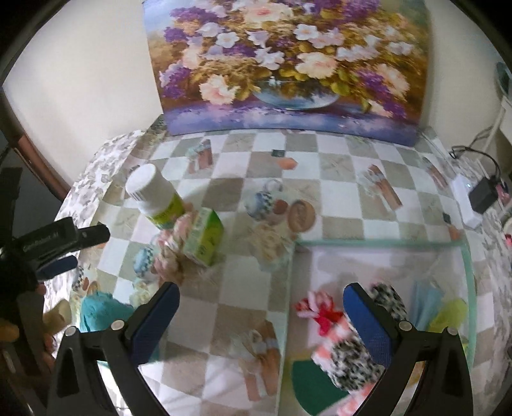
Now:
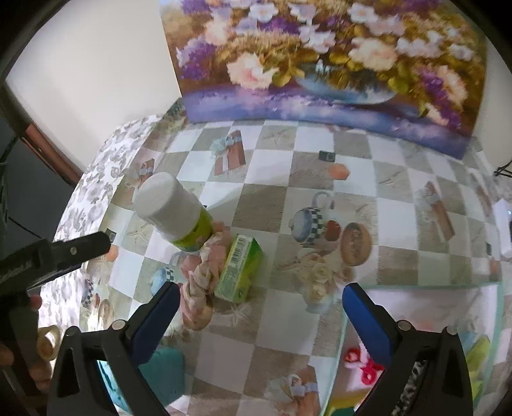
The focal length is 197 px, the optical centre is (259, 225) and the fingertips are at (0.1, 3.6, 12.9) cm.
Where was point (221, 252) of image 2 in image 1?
[188, 221]
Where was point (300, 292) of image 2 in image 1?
[255, 255]
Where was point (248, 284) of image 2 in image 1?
[210, 248]
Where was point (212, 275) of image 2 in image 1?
[181, 241]
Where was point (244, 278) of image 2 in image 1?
[205, 239]
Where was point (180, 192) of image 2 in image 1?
[160, 176]
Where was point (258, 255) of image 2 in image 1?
[219, 227]
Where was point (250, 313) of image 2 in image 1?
[213, 276]
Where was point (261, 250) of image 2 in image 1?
[222, 225]
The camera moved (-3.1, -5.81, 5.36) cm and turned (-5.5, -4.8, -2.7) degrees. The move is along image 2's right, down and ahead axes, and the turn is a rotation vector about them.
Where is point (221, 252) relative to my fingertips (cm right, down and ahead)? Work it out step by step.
In image 1: (188, 221)
Lens distortion: small
Without the rotation = (188, 221) rotated by (5.5, 4.8, 2.7) degrees = (206, 199)
Disparity in y = 199 - 252 = -53 px
Pixels from centre = 199 - 225 = -26 px
Depth = (focal length × move down - pixels from centre × move ahead) / disparity = (197 × (-5.81) - (-26) × 5.36) / (-53) = (-1144.57 - (-139.36)) / (-53) = -1005.21 / (-53) = 19.0 cm
Right of the camera = (x - centre x) × depth / focal length = (221 - 259) × 19.0 / 197 = -3.7 cm
Down from the camera = (y - centre y) × depth / focal length = (252 - 225) × 19.0 / 197 = 2.6 cm
From the fingertips = (right, down, depth) - fingertips = (-3.7, 2.6, 19.0) - (0.1, 3.6, 12.9) = (-3.8, -1.0, 6.1) cm
Would the fingertips close on that exact spot? no
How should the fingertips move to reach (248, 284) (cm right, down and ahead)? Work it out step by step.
In image 1: (210, 248)
Lens distortion: small
Without the rotation = (210, 248) rotated by (5.5, 4.8, 2.7) degrees = (227, 227)
Disparity in y = 227 - 284 = -57 px
Pixels from centre = 227 - 225 = 2 px
Depth = (focal length × move down - pixels from centre × move ahead) / disparity = (197 × (-5.81) - 2 × 5.36) / (-57) = (-1144.57 - 10.72) / (-57) = -1155.29 / (-57) = 20.3 cm
Right of the camera ≈ -1.2 cm
Down from the camera ≈ 6.3 cm
From the fingertips = (right, down, depth) - fingertips = (-1.2, 6.3, 20.3) - (0.1, 3.6, 12.9) = (-1.3, 2.7, 7.4) cm
Would the fingertips close on that exact spot? no
